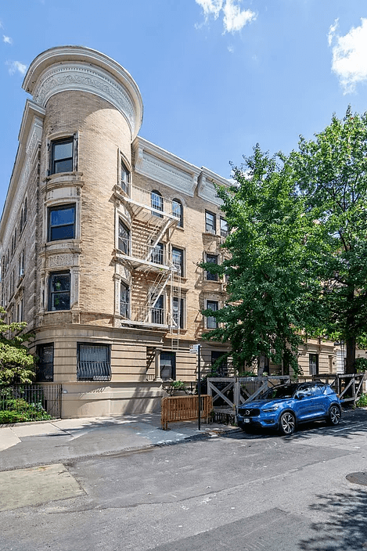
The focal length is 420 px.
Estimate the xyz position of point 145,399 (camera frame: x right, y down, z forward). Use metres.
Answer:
(-1.87, 6.14, 21.05)

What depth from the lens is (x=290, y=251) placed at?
656 inches

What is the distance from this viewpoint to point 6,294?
1427 inches

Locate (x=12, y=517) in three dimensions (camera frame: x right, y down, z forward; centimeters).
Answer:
(-265, 374, 657)

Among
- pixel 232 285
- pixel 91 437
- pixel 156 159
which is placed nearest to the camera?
pixel 91 437

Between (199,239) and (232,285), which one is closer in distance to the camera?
(232,285)

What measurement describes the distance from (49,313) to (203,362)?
11217 mm

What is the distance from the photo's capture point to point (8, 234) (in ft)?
125

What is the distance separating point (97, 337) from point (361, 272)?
1281 centimetres

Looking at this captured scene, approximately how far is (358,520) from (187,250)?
71.1 ft

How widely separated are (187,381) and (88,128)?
50.2 feet

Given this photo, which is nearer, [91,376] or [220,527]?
[220,527]

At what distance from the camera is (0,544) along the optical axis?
5.52 m

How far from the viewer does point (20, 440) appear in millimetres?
13292

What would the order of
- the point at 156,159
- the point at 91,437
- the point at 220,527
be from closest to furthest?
1. the point at 220,527
2. the point at 91,437
3. the point at 156,159

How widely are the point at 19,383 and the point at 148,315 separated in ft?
24.4

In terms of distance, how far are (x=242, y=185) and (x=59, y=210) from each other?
8.88 m

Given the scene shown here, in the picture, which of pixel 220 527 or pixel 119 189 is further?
pixel 119 189

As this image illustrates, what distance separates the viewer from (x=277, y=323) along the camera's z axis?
57.2ft

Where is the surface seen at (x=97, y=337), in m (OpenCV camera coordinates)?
(-3.91, 2.82, 19.19)

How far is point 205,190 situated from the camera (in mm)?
28556

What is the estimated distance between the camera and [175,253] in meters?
26.6

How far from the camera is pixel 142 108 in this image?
24.0 metres
